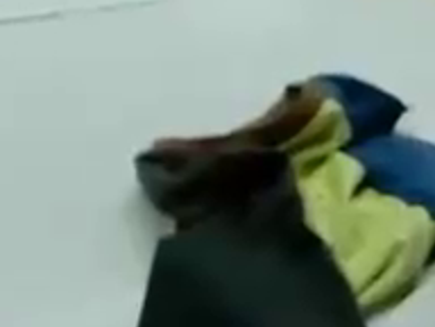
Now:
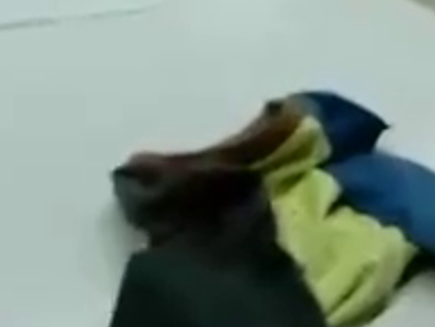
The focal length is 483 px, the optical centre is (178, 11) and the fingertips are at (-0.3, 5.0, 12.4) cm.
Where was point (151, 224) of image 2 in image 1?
[178, 208]
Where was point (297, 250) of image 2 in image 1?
[325, 232]
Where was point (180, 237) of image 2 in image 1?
[212, 218]
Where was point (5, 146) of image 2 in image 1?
[20, 138]
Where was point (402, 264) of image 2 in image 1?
[429, 243]
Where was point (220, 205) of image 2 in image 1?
[249, 187]
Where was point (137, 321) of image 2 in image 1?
[167, 307]
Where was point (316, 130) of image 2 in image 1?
[337, 113]
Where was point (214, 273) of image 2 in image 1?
[245, 255]
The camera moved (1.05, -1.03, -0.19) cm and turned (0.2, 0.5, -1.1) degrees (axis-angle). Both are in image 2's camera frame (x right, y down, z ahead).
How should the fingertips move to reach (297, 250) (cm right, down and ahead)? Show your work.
In image 1: (325, 232)
Lens distortion: too large to triangulate
Estimated depth ~ 26.6 cm
Right of the camera ~ 7.4 cm
Down from the camera ~ 14.7 cm
Offset = (right, down, depth) - fingertips = (7.4, 14.7, 26.6) - (-0.3, 5.0, 12.4) = (7.7, 9.7, 14.2) cm
Between the fingers? no
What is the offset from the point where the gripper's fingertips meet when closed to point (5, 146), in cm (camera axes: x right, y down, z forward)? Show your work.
In image 1: (20, 138)
Lens distortion: too large to triangulate
Estimated depth ~ 35.2 cm
Right of the camera ~ -13.6 cm
Down from the camera ~ 10.6 cm
Offset = (right, down, depth) - fingertips = (-13.6, 10.6, 35.2) - (-0.3, 5.0, 12.4) = (-13.3, 5.6, 22.8) cm
Between the fingers? no
